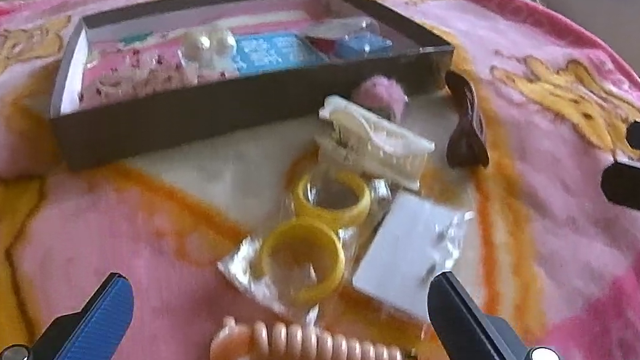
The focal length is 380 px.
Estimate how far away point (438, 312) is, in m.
0.100
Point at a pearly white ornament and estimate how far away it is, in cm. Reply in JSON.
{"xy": [218, 49], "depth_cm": 29.0}
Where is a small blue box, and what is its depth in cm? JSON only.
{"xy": [358, 46], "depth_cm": 29.1}
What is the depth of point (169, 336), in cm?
13.9
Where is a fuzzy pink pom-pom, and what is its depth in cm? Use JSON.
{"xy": [380, 95], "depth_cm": 23.1}
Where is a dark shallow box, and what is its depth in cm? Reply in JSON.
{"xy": [217, 117], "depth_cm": 23.1}
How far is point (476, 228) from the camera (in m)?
0.184
